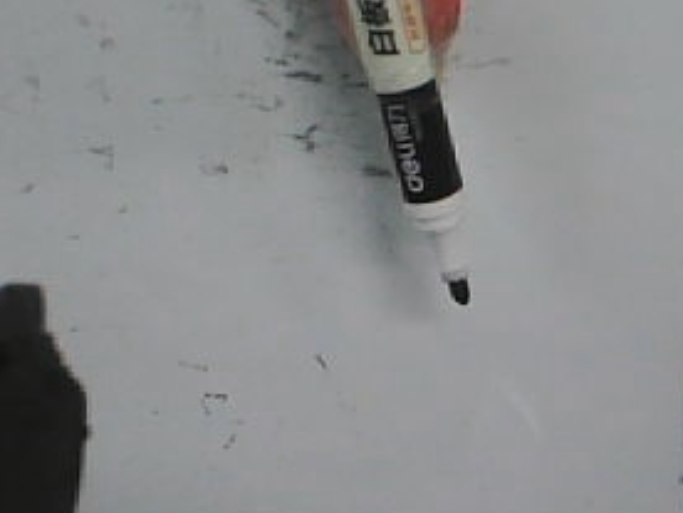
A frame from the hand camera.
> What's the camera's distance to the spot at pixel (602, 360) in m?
0.325
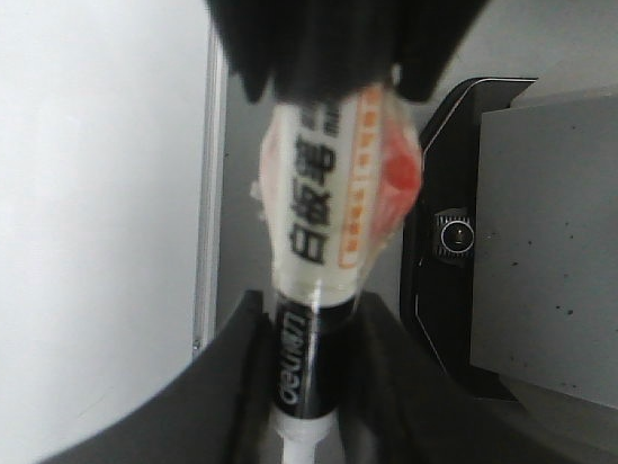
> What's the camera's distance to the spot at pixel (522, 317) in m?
0.690
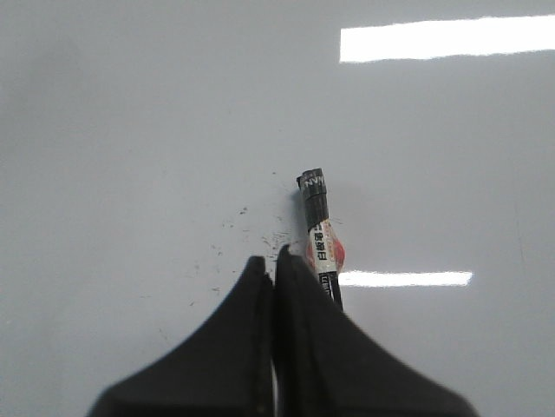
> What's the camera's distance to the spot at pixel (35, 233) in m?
0.354
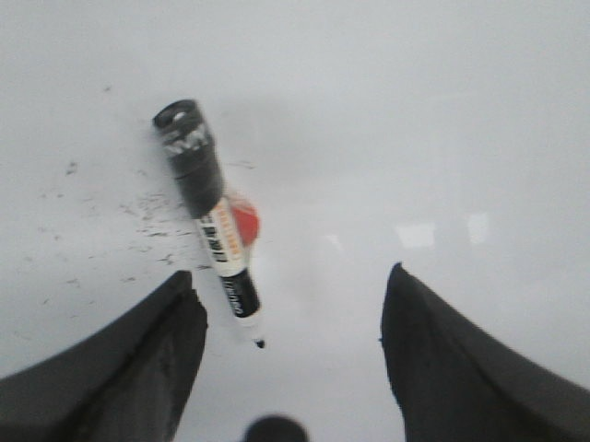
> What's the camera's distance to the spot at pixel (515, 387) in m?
0.069
